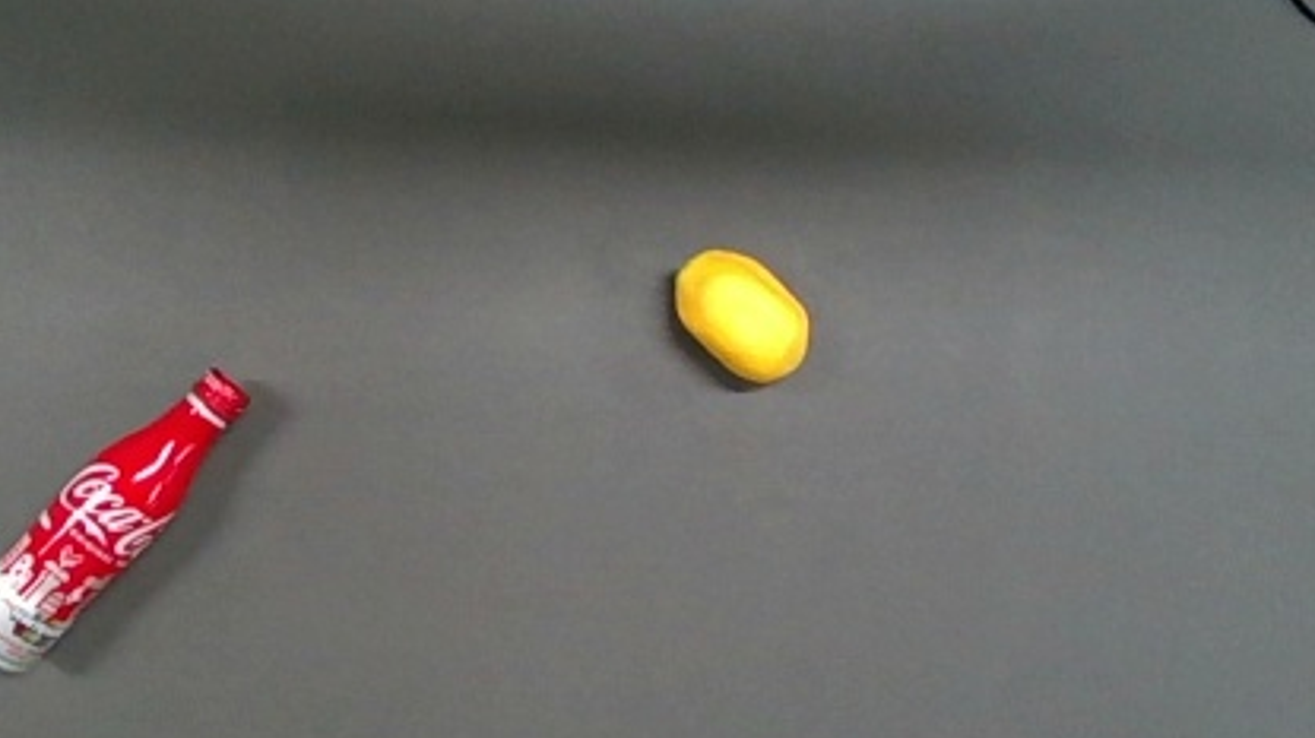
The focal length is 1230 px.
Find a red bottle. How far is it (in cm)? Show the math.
Position in the image: (118, 498)
Endpoints: (67, 483), (140, 553)
Apparent size = √((140 - 67)² + (553 - 483)²) = 101 px
True size ≈ 5.3 cm
Depth = focal length · true size / apparent size = 1230 · 5.3 / 101 = 64.5 cm
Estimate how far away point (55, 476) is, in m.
0.68
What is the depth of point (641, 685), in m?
0.69
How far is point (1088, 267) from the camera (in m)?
0.72
